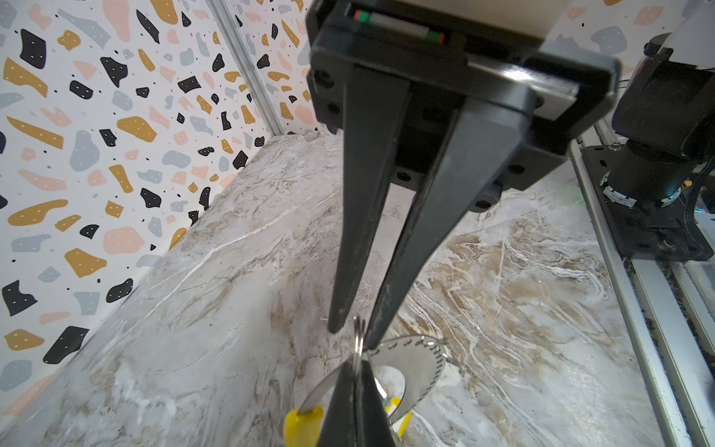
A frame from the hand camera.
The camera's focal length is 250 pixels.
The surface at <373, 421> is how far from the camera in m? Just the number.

0.065

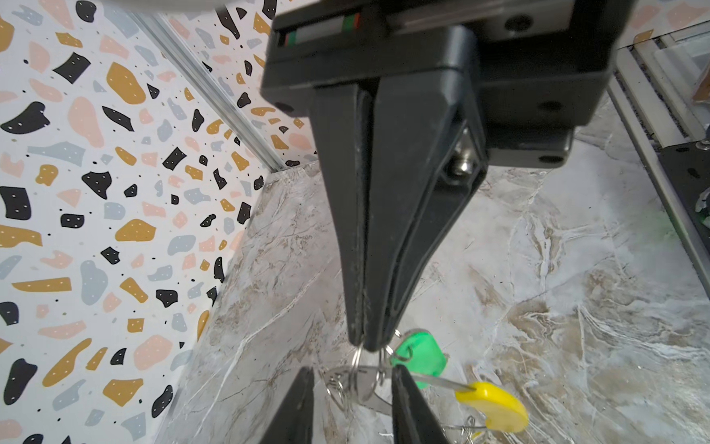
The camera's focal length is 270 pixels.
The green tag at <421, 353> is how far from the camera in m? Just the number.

0.111

